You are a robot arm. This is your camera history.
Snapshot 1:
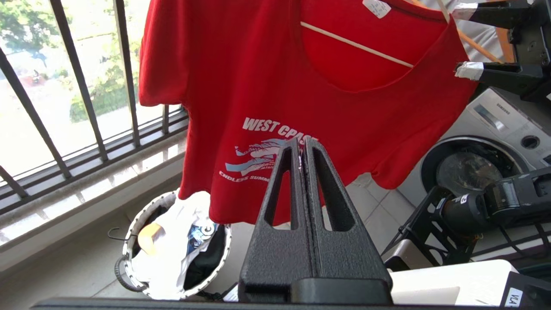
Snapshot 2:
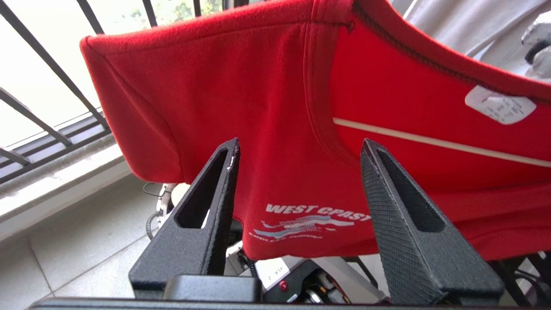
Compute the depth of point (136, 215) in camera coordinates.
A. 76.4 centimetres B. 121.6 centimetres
B. 121.6 centimetres

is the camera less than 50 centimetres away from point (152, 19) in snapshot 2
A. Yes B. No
B. No

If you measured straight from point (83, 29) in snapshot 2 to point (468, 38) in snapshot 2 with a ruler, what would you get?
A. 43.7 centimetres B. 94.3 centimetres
B. 94.3 centimetres

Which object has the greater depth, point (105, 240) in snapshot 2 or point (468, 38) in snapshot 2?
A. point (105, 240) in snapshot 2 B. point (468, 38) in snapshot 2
A. point (105, 240) in snapshot 2

